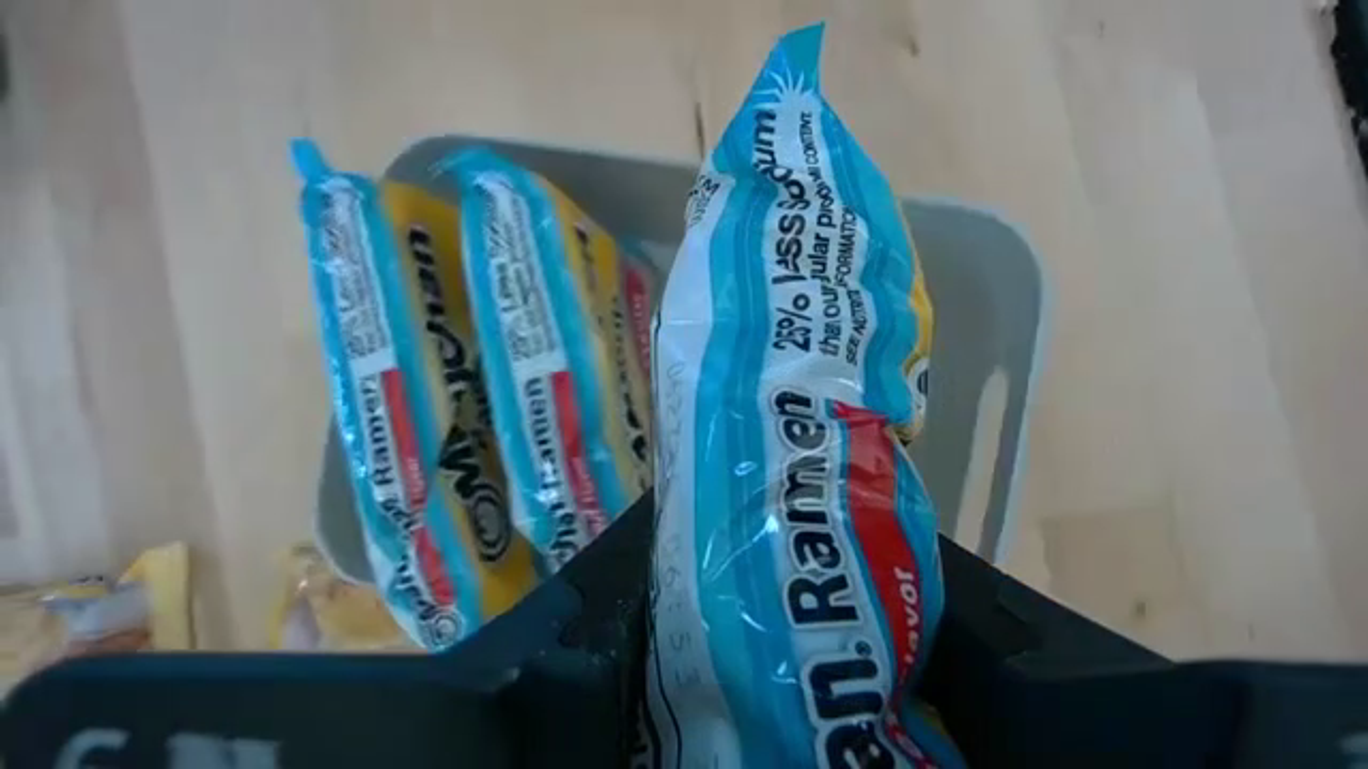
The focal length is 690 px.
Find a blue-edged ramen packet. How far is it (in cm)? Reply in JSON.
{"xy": [796, 406], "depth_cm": 7.4}
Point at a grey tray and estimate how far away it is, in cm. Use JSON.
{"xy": [1005, 344], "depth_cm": 26.3}
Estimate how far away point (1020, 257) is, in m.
0.263
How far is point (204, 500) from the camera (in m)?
0.289
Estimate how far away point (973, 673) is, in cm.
6.2
